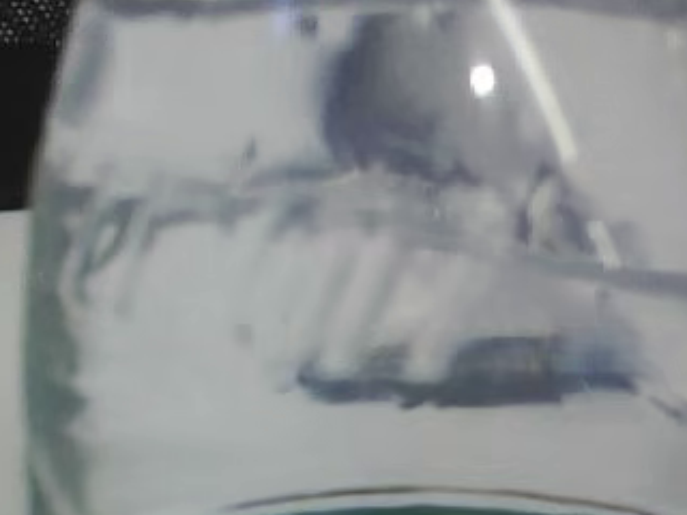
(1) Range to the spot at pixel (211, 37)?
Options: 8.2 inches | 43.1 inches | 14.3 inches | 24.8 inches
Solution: 14.3 inches
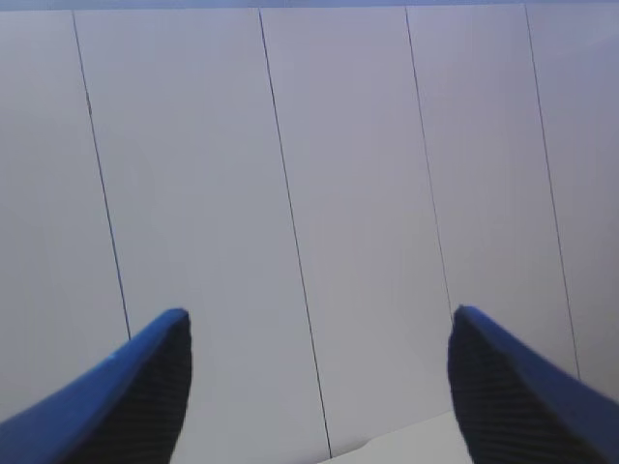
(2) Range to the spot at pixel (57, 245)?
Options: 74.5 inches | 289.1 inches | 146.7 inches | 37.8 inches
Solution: 37.8 inches
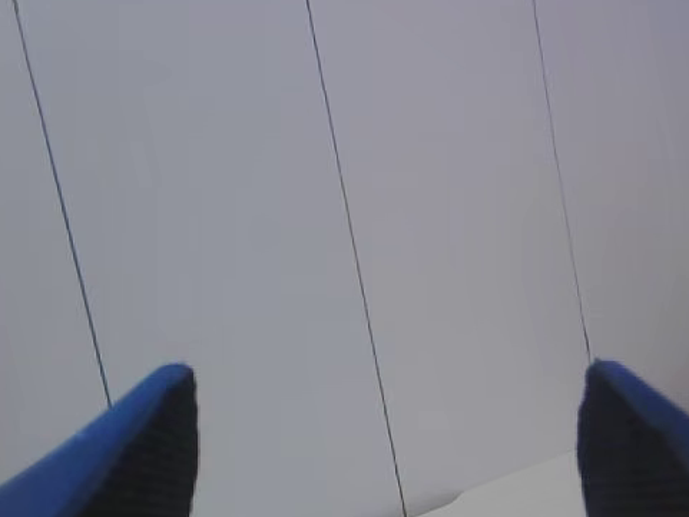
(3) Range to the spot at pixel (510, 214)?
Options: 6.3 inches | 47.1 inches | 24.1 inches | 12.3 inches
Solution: 47.1 inches
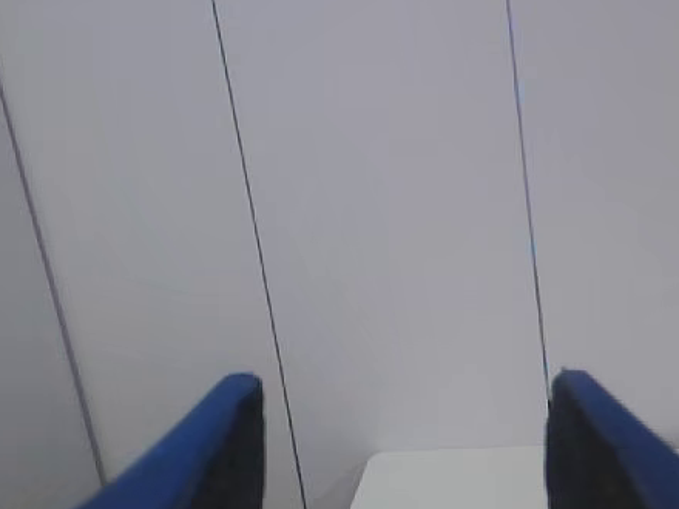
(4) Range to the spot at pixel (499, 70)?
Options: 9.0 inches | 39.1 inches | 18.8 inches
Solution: 39.1 inches
